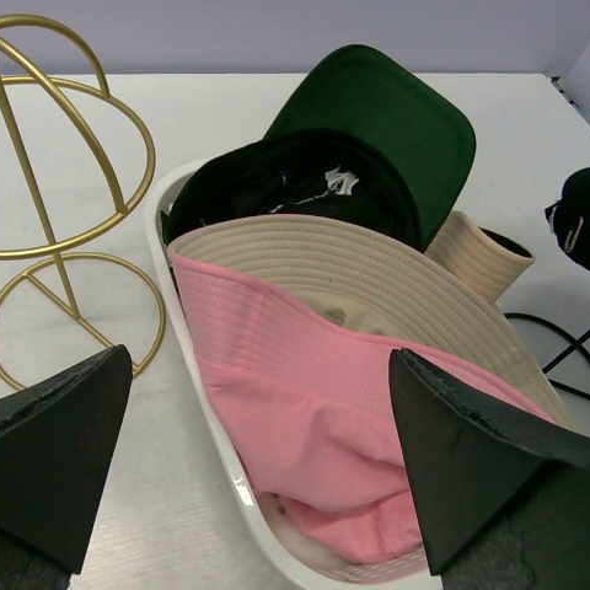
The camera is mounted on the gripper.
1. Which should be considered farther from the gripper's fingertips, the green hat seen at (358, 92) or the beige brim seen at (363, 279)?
green hat
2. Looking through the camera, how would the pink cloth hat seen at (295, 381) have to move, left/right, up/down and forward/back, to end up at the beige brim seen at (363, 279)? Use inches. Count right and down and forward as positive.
[+2.1, -2.7, +2.0]
